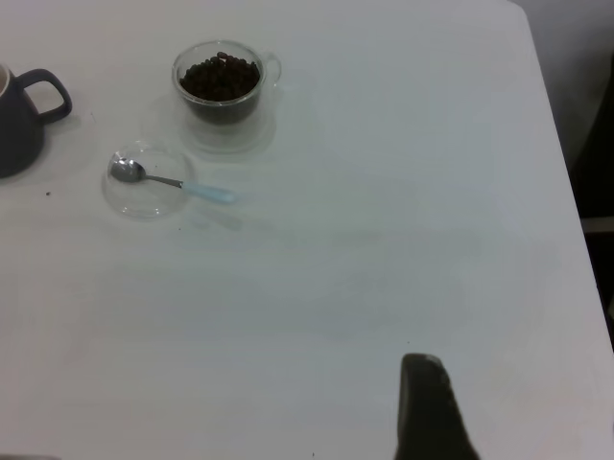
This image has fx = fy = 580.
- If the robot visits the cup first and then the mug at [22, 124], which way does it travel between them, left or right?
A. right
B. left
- B
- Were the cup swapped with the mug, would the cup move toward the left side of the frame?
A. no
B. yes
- B
